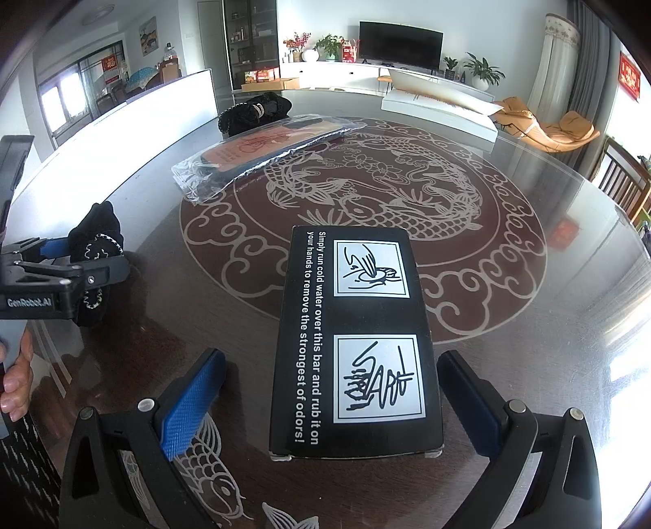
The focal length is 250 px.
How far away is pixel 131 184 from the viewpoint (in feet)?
0.754

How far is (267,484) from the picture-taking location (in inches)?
3.10

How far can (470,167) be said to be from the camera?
0.233m

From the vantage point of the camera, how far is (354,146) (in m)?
0.246

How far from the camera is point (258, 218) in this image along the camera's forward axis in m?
0.173

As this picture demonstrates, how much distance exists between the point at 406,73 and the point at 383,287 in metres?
0.440

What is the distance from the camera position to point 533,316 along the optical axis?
0.125m

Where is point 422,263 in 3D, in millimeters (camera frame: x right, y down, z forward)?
(58, -10, 149)

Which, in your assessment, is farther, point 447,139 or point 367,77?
point 367,77

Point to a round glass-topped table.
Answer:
(529, 285)

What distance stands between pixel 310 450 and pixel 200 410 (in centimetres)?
4.7

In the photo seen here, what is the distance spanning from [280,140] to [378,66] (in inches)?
104.06

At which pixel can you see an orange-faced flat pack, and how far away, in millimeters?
(260,155), 214 millimeters

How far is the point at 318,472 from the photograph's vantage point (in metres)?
0.083

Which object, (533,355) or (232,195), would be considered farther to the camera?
(232,195)

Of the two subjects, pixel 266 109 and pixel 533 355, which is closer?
pixel 533 355

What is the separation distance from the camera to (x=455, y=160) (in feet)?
0.785

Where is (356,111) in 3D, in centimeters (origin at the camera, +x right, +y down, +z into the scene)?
(4.3, -26.9, 33.4)

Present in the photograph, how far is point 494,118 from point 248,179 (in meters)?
2.126
